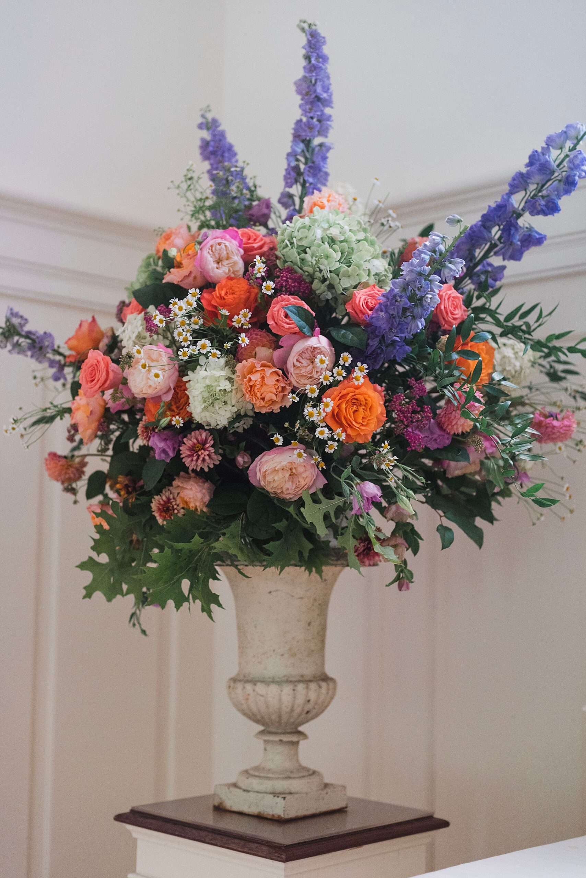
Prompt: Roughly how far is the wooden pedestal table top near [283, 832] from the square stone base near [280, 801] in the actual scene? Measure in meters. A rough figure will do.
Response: 0.05 meters

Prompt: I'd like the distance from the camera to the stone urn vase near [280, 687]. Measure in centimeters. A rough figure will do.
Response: 164 centimeters

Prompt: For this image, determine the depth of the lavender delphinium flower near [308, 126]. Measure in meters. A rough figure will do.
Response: 1.72 meters

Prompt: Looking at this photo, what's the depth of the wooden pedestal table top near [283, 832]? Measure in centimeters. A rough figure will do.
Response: 158 centimeters

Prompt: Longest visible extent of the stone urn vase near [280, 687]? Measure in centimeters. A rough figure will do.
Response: 30 centimeters

